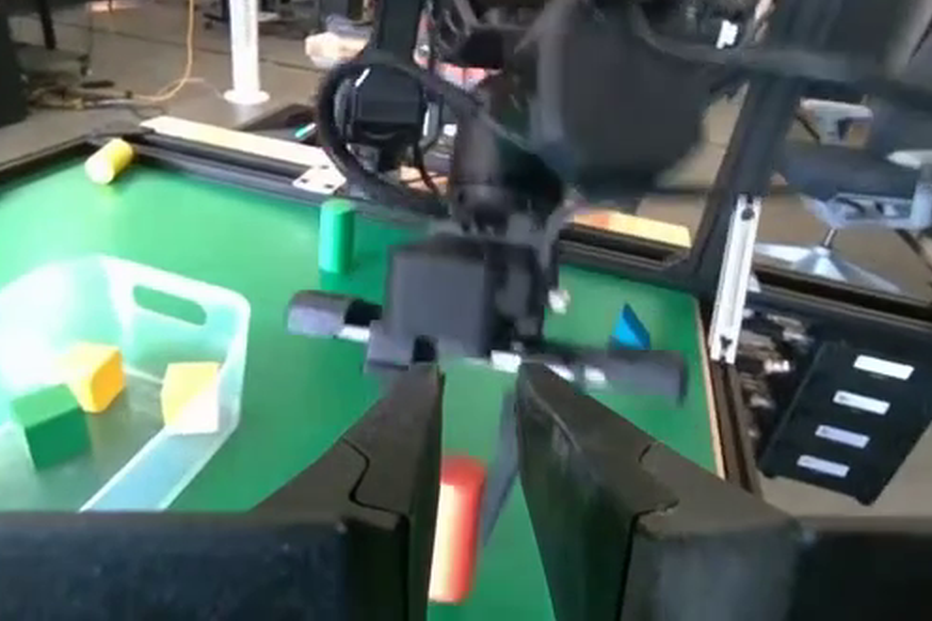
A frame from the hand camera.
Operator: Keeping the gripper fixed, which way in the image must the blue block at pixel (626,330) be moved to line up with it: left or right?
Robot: Left
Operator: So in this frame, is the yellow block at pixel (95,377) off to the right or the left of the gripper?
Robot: Left
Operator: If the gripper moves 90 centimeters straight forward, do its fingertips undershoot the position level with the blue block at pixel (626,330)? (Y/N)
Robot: N
